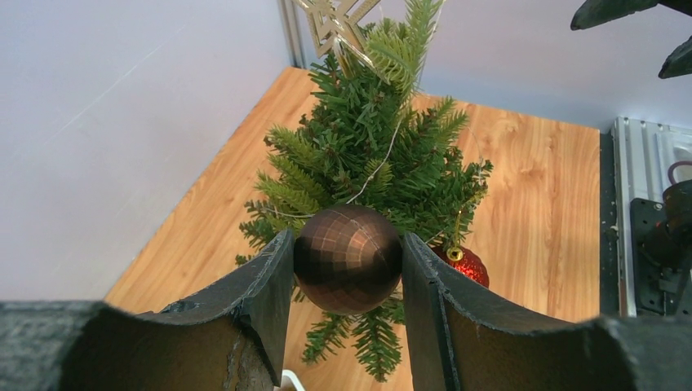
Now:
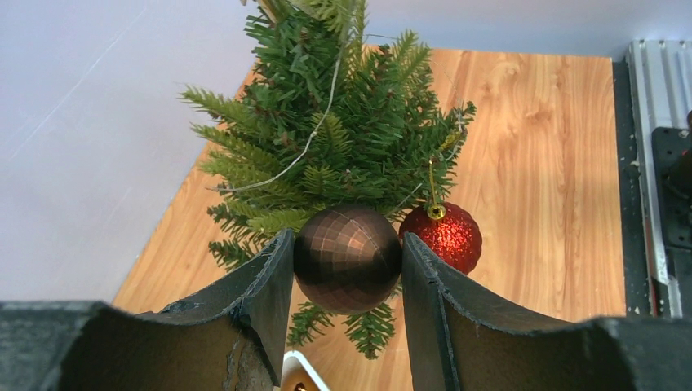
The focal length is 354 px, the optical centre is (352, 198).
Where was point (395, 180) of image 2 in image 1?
[422, 222]
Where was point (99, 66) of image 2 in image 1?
[134, 73]
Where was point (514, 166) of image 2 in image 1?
[507, 217]
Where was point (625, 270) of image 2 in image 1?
hidden
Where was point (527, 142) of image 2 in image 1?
[520, 196]
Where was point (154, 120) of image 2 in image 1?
[173, 129]
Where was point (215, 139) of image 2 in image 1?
[283, 168]
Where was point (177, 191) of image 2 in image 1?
[181, 199]
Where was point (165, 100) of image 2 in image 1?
[186, 111]
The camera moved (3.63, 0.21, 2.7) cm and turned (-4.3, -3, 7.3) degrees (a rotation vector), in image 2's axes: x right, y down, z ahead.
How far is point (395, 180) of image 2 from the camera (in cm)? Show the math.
In image 1: (422, 222)
Lens distortion: small
With the camera's turn undone = (422, 222) rotated by (4.3, 3, -7.3) degrees = (442, 185)
Shift in x = 442 - 395 = 47 px
Pixels from centre = 442 - 352 = 90 px
Depth = (focal length × move right - pixels from centre × move ahead) / shift = (354 × 3.63 - 90 × 2.7) / 47 = (1285.02 - 243) / 47 = 1042.02 / 47 = 22.2 cm
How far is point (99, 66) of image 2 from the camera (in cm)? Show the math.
In image 1: (134, 73)
Lens distortion: small
With the camera's turn undone = (134, 73) rotated by (4.3, 3, -7.3) degrees = (138, 75)
Shift in x = 138 - 99 = 39 px
Pixels from centre = 138 - 352 = -214 px
Depth = (focal length × move right - pixels from centre × move ahead) / shift = (354 × 3.63 - (-214) × 2.7) / 39 = (1285.02 - (-577.8)) / 39 = 1862.82 / 39 = 47.8 cm
